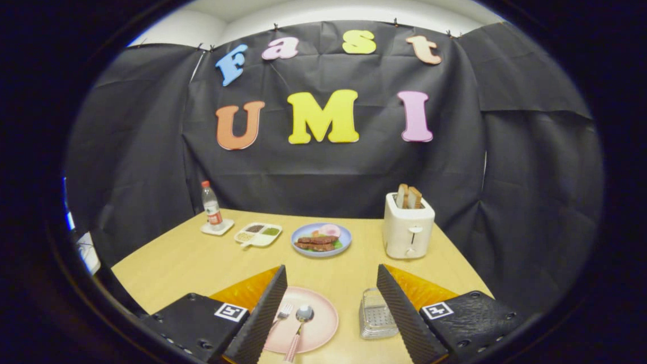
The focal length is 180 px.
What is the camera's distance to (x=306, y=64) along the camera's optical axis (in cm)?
75.3

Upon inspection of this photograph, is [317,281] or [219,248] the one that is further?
[219,248]

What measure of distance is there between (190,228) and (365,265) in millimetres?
746

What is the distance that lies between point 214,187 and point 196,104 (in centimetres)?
61.4

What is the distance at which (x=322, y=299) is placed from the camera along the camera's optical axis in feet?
0.99

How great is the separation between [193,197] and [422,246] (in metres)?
1.17

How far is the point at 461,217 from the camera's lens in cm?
77.6

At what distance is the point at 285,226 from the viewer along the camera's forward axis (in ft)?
2.34

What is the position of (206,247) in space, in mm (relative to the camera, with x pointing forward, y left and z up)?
(506, 423, -258)

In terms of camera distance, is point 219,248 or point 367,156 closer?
point 219,248

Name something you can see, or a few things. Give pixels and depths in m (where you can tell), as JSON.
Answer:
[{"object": "fork", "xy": [283, 314], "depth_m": 0.264}, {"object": "pink plate", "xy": [320, 328]}, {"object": "white divided tray", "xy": [258, 234], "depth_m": 0.601}, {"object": "wire cutlery holder", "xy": [376, 321]}, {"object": "white toaster", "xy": [408, 229], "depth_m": 0.417}, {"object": "water bottle", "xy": [212, 206]}]

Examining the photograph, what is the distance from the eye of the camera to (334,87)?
0.77 m

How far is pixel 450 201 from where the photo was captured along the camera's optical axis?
779 millimetres

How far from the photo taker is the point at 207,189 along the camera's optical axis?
0.57m

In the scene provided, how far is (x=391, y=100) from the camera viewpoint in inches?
29.87

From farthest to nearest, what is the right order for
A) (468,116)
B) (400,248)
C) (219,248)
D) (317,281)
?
(468,116) > (219,248) > (400,248) > (317,281)

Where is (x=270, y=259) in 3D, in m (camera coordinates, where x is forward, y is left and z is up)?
(0.485, 0.163, -0.262)

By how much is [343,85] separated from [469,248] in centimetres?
123.5
